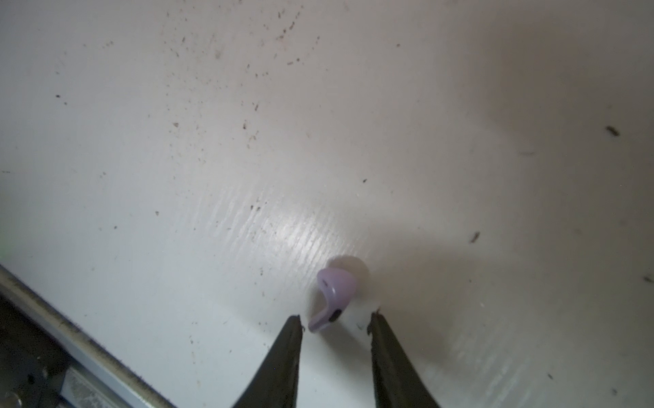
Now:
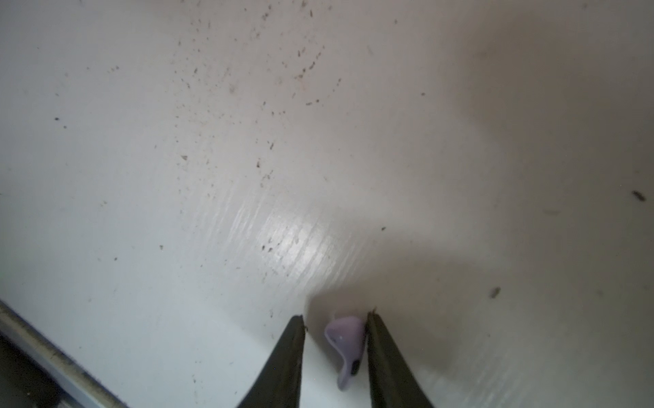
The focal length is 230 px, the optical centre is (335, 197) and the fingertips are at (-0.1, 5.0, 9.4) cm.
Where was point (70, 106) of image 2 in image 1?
[69, 83]
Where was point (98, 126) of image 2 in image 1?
[95, 100]
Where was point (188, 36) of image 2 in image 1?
[176, 7]
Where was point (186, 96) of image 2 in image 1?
[176, 65]
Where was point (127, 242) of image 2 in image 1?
[125, 212]
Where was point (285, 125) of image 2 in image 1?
[268, 86]
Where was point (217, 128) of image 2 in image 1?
[205, 93]
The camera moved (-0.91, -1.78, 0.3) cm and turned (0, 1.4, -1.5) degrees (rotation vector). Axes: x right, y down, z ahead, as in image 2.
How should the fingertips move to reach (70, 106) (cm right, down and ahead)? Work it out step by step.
Match in image 1: (69, 83)
Lens distortion: small
With the camera's turn undone = (69, 83) rotated by (0, -1.4, 1.5) degrees = (59, 72)
Disparity in y = 72 - 106 = -34 px
Pixels from centre = 72 - 197 = -125 px
Depth = (focal length * move down - pixels from centre * move ahead) / disparity = (230 * (-1.78) - (-125) * 0.3) / (-34) = (-409.4 - (-37.5)) / (-34) = -371.9 / (-34) = 10.9 cm
Right of the camera ≈ -12.6 cm
Down from the camera ≈ -4.1 cm
From the fingertips = (right, down, depth) - fingertips = (-12.6, -4.1, 10.9) - (-0.1, 5.0, 9.4) = (-12.5, -9.1, 1.5) cm
Would closing now pinch that exact spot? no
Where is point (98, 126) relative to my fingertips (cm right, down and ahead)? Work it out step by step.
Match in image 1: (95, 100)
Lens distortion: small
With the camera's turn undone = (95, 100) rotated by (0, -1.4, 1.5) degrees = (86, 91)
Disparity in y = 91 - 126 = -35 px
Pixels from centre = 91 - 197 = -106 px
Depth = (focal length * move down - pixels from centre * move ahead) / disparity = (230 * (-1.78) - (-106) * 0.3) / (-35) = (-409.4 - (-31.8)) / (-35) = -377.6 / (-35) = 10.8 cm
Right of the camera ≈ -11.2 cm
Down from the camera ≈ -3.2 cm
From the fingertips = (right, down, depth) - fingertips = (-11.2, -3.2, 10.8) - (-0.1, 5.0, 9.4) = (-11.1, -8.2, 1.4) cm
Would closing now pinch that exact spot? no
